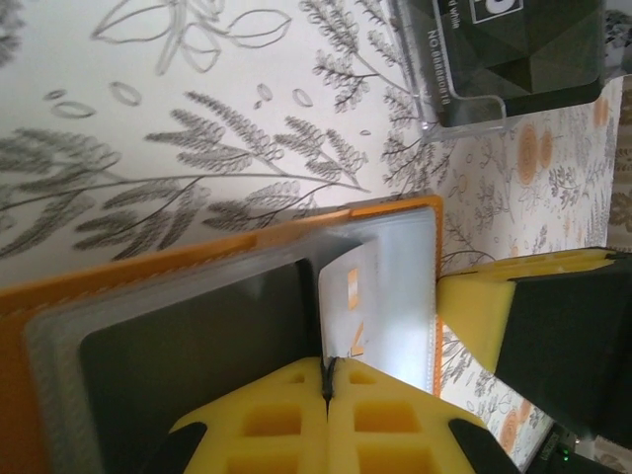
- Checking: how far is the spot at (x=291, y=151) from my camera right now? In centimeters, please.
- 10.7 cm
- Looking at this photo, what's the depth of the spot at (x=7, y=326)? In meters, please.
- 0.062 m
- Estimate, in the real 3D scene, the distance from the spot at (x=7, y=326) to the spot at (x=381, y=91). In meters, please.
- 0.121 m
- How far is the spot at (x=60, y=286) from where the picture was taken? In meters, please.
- 0.069 m
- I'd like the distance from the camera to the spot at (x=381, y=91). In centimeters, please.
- 13.3 cm
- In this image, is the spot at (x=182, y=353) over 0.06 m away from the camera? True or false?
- True
